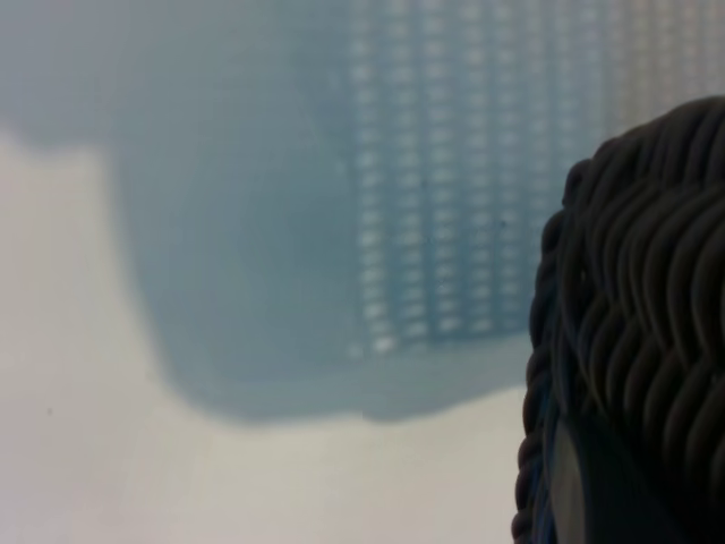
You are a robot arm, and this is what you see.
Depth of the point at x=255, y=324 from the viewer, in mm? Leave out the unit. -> 159
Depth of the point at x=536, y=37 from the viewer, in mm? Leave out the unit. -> 177
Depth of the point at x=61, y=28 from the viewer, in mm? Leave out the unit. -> 132
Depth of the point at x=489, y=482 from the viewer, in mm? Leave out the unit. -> 202
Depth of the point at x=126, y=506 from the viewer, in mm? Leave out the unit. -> 156
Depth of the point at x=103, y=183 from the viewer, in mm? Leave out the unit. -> 140
